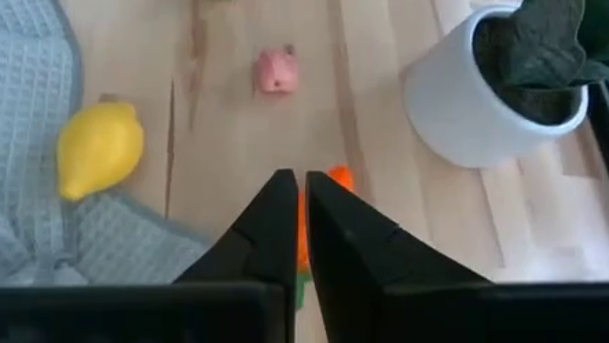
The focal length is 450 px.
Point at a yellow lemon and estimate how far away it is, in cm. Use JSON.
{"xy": [101, 142], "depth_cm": 22.7}
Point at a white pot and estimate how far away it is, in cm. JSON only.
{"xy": [470, 128], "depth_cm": 29.5}
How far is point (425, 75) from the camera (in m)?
0.33
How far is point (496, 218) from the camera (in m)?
0.32
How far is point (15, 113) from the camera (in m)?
0.25
